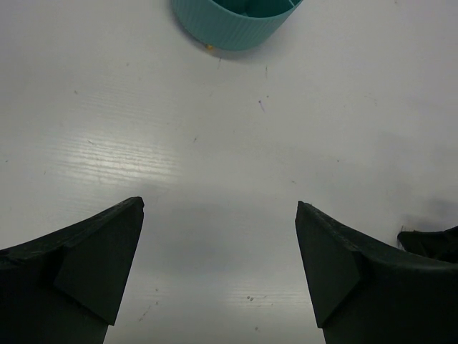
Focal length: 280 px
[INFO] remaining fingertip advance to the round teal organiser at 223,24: 21 cm
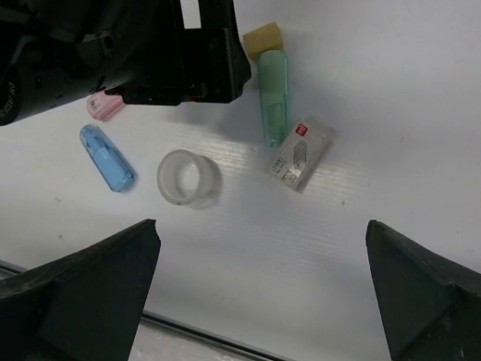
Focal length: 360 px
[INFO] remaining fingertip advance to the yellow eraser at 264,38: 22 cm
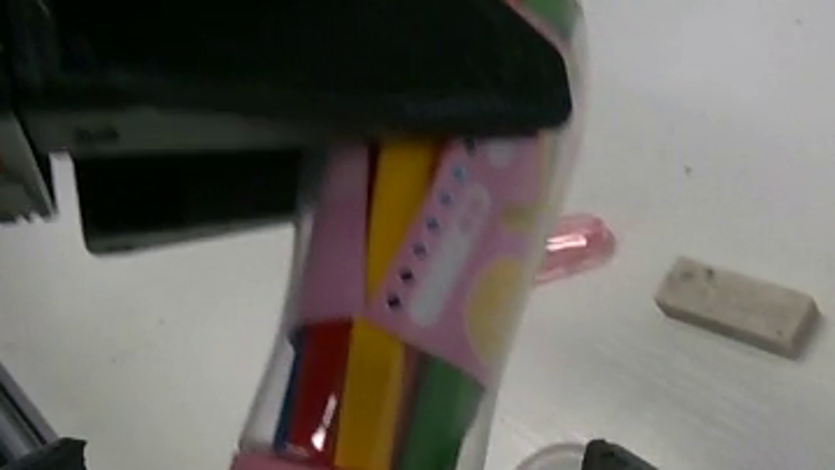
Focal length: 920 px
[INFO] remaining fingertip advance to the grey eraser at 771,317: 13 cm
